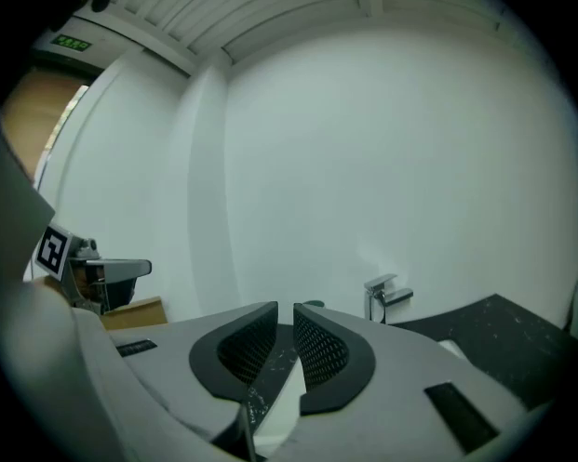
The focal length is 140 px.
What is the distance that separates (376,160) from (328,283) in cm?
50.5

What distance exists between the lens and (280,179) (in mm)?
588

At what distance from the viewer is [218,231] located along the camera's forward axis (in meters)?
0.608

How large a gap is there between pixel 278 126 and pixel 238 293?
2.796ft

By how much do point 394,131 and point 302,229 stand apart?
0.562 m

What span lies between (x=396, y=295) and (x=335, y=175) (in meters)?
0.484

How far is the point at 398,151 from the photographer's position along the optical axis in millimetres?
419

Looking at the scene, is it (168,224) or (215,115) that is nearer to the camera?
(168,224)

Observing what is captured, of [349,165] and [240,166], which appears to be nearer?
[349,165]

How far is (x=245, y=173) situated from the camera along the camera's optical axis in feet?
2.148

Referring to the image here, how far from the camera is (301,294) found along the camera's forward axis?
54.5 cm

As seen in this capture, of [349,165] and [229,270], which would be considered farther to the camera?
[229,270]

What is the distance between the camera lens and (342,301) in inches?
19.16

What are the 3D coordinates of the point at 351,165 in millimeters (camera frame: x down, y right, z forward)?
(-250, 239, 486)

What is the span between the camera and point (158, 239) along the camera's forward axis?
1.904 ft

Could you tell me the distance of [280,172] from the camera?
589mm

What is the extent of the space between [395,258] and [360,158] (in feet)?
1.295

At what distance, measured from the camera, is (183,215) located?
0.487 metres

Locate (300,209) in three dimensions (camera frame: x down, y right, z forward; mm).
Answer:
(-85, 44, 554)

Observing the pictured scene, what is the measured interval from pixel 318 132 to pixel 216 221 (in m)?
0.611

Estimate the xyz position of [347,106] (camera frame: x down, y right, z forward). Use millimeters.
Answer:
(-565, 267, 486)
